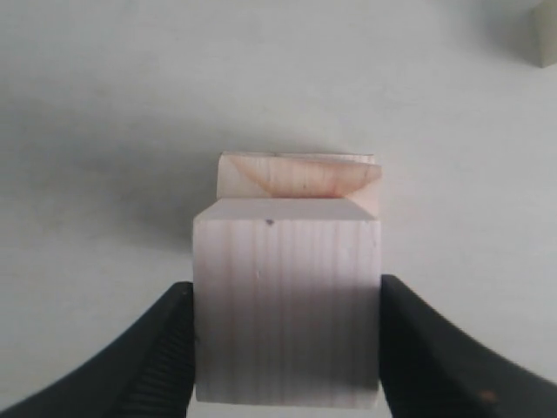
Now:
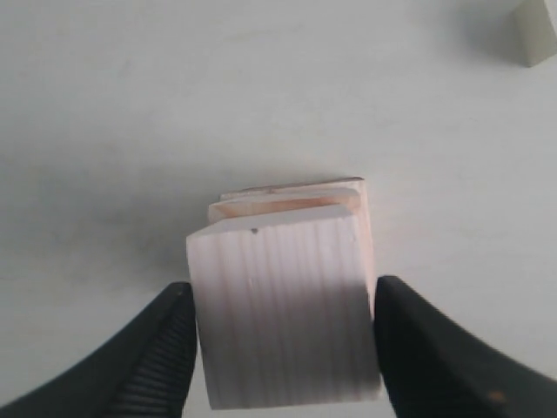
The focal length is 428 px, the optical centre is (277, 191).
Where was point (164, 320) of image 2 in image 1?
on the gripper
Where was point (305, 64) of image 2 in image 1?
[319, 32]
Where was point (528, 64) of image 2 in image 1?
[541, 65]
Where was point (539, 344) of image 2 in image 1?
[506, 339]
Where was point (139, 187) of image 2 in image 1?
[129, 136]
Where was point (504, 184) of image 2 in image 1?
[498, 180]
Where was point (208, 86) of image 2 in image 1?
[216, 39]
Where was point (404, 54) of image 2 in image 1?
[421, 37]
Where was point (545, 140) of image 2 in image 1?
[543, 143]
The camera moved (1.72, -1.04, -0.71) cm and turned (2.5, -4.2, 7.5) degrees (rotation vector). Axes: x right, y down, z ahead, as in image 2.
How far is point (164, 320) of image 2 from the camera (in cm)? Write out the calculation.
Match in image 1: it moves with the camera, so can't triangulate
Depth by eye ≈ 10.0 cm
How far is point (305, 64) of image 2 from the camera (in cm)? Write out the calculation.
Match in image 1: (319, 32)
Lens distortion: small
With the camera's turn undone = (319, 32) rotated by (-2.5, 4.2, -7.5) degrees = (330, 46)
Disparity in x = 330 − 305 = 25 px
Pixels from centre = 330 − 277 = 53 px
Depth = (focal length × move right − pixels from centre × move ahead) ÷ disparity = (428 × 1.72 − 53 × (-0.71)) ÷ 25 = (736.16 − (-37.63)) ÷ 25 = 773.79 ÷ 25 = 31.0 cm
